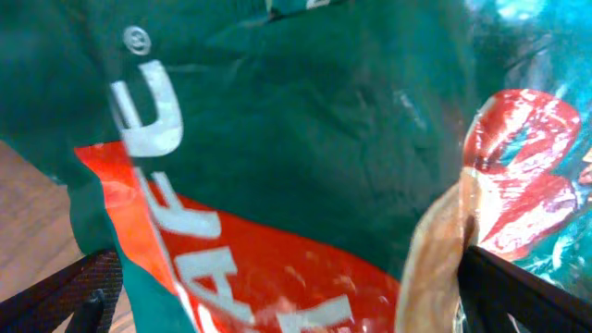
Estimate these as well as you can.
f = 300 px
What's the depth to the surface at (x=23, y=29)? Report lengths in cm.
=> 10.0 cm
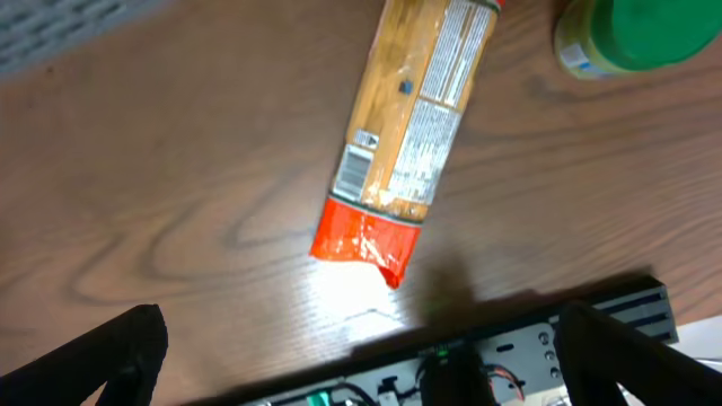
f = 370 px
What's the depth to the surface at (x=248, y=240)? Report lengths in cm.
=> 35.6 cm
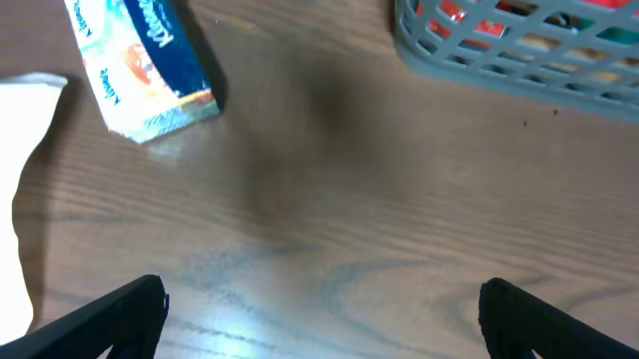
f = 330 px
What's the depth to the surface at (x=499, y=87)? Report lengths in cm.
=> 30.9 cm
